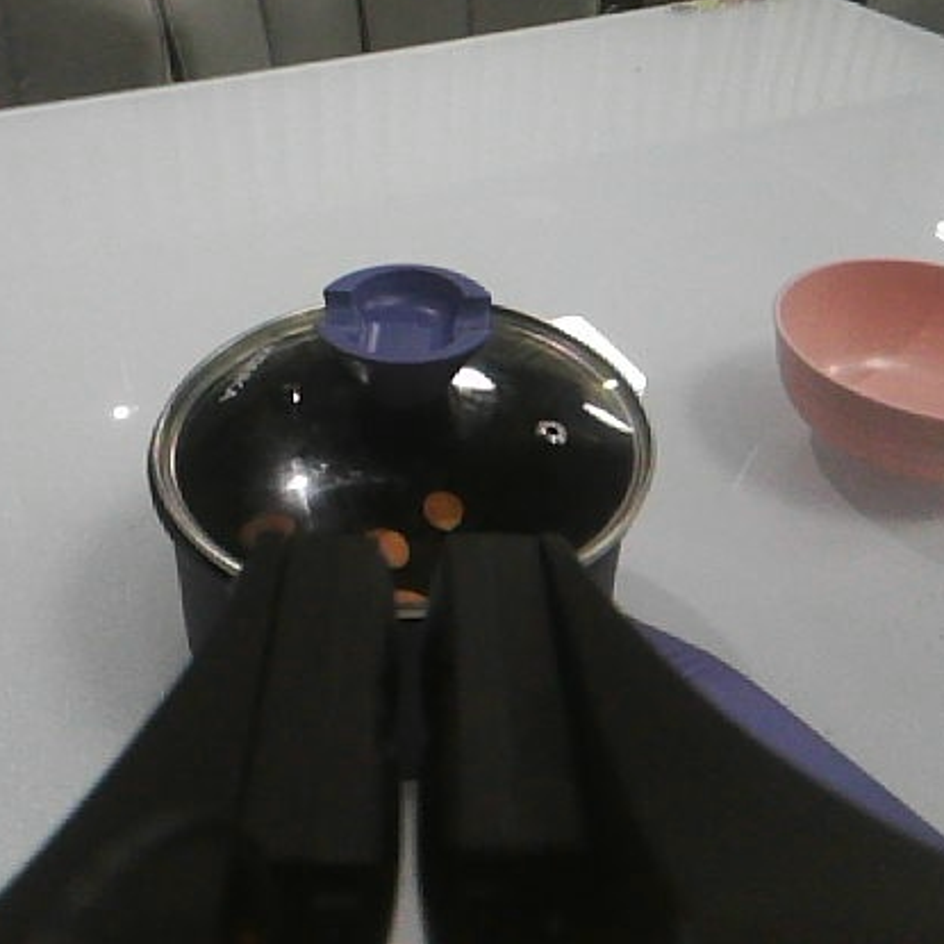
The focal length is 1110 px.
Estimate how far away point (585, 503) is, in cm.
36.4
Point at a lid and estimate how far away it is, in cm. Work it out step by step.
Position in the image: (551, 412)
Edge pixels: (158, 428), (647, 428)
Size in the image = 647 - 158 = 489 px
Physical size ~ 17.3 cm
Distance = focal length * physical size / size in the image = 1110 * 17.3 / 489 = 39.3 cm
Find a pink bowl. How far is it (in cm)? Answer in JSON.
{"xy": [936, 371], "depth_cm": 54.2}
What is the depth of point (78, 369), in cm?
57.9
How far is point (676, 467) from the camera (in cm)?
51.1
